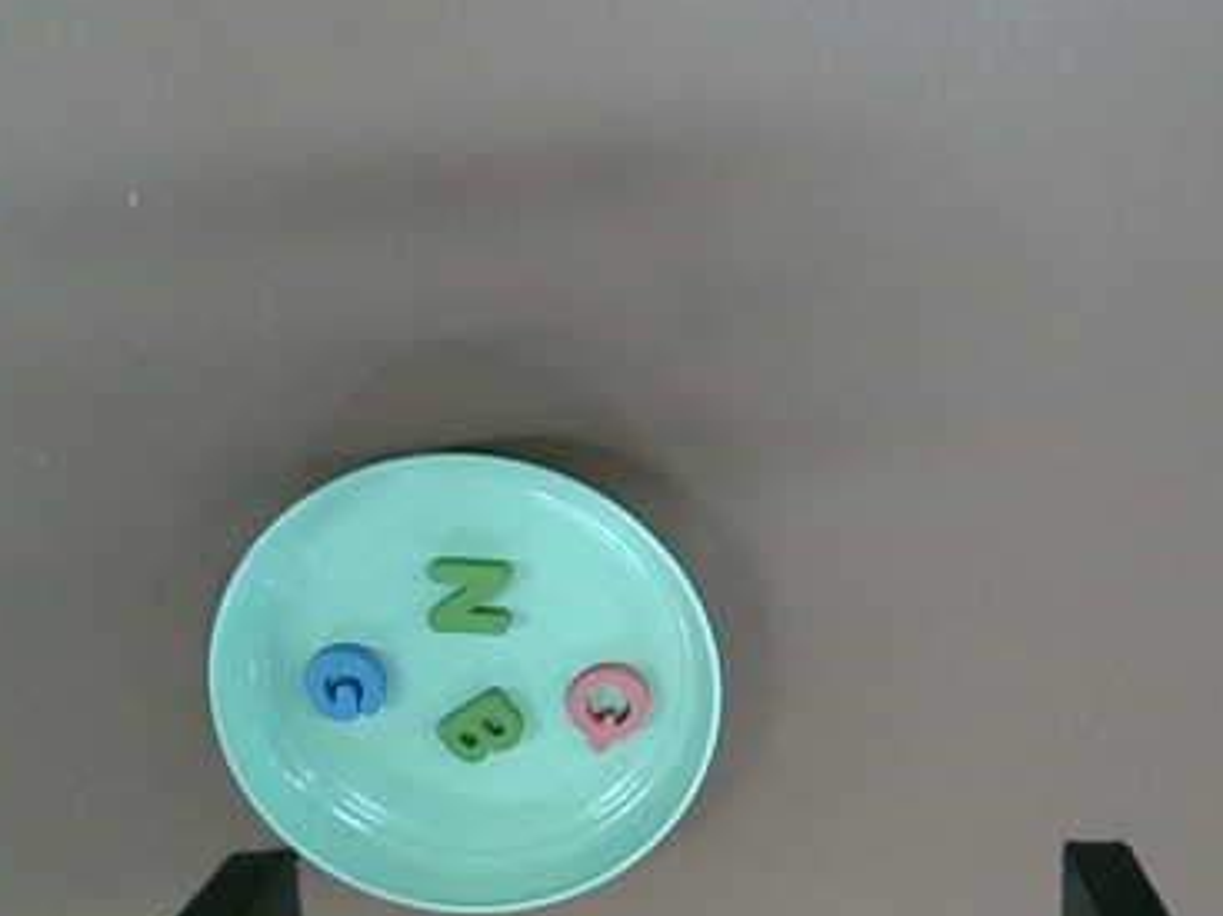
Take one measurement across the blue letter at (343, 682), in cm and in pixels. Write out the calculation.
Real size ≈ 3.4 cm
Edges: (304, 682), (388, 682)
Apparent size = 388 - 304 = 84 px
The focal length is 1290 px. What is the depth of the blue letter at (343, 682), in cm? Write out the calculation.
Depth = focal length × real size / apparent size = 1290 × 3.4 / 84 = 52.2 cm
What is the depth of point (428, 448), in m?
0.50
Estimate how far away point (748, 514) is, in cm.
51.3
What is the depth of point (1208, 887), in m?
0.56
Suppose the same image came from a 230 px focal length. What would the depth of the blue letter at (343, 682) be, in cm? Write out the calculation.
Depth = focal length × real size / apparent size = 230 × 3.4 / 84 = 9.3 cm
